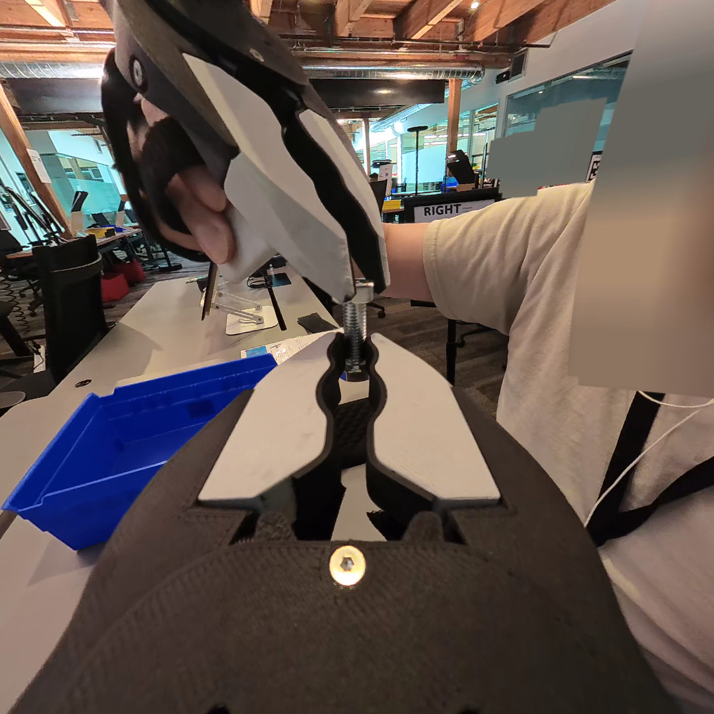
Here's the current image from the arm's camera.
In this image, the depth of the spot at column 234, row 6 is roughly 128 millimeters.
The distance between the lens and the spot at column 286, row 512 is 68 millimeters.
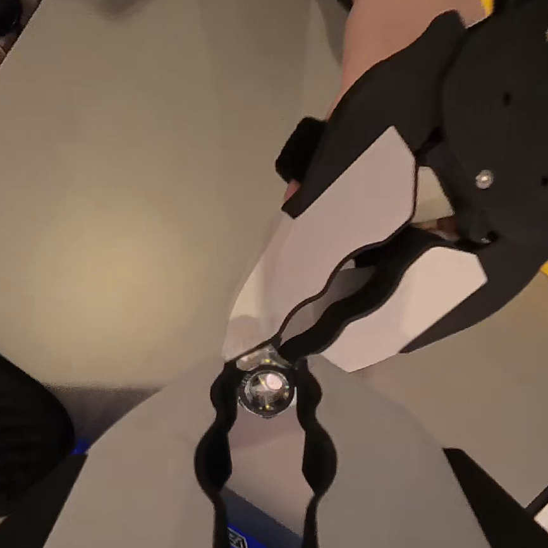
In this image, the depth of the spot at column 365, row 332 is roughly 181 millimeters.
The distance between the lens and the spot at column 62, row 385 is 406 millimeters.
